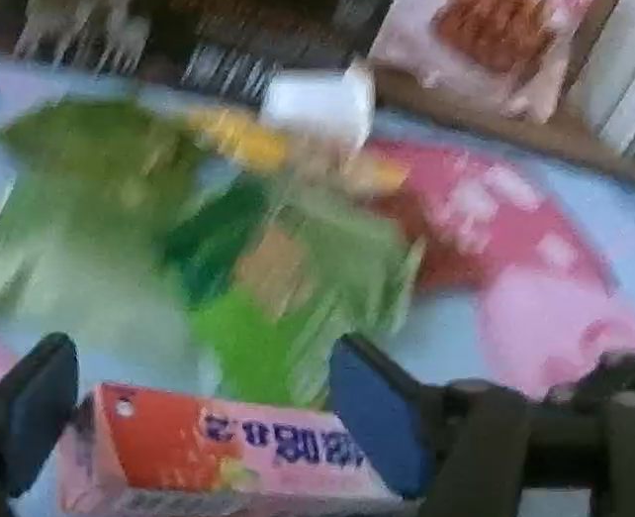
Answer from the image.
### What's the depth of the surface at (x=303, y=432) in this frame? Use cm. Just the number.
15.6

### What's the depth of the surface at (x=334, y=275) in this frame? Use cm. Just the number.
23.9

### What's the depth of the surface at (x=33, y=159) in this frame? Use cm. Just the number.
24.1

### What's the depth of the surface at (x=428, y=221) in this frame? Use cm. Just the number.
33.3

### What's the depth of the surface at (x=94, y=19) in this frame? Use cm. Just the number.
30.7

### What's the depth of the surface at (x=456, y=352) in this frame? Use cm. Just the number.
28.3

